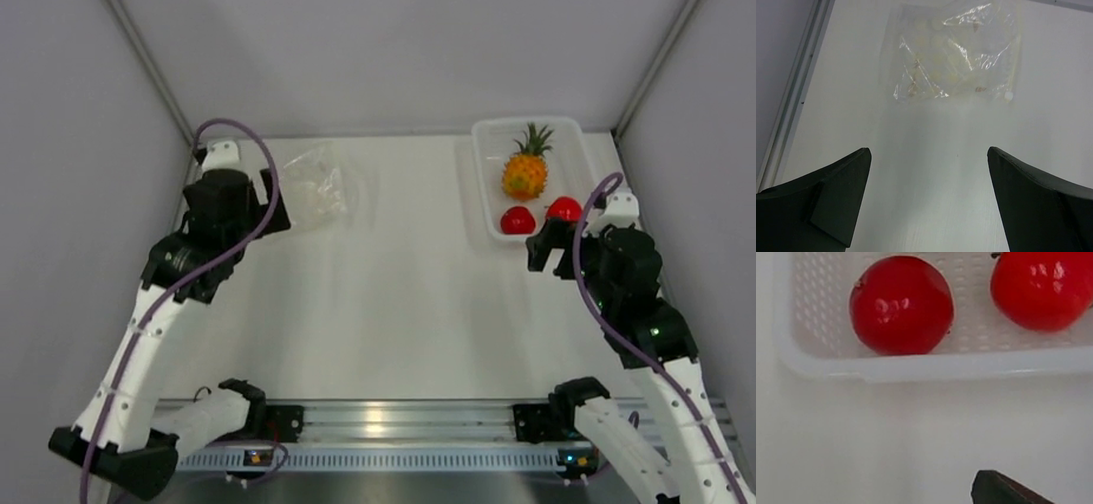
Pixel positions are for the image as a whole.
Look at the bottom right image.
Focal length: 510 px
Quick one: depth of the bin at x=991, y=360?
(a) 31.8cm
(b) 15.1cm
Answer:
a
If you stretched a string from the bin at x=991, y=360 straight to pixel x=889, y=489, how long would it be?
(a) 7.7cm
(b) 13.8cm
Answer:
b
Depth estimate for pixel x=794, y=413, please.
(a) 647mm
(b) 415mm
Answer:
b
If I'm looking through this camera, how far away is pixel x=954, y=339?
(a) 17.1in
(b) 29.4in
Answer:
a
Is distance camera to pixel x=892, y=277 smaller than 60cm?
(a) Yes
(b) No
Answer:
a
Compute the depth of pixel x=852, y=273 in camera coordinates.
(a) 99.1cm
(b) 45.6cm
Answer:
b
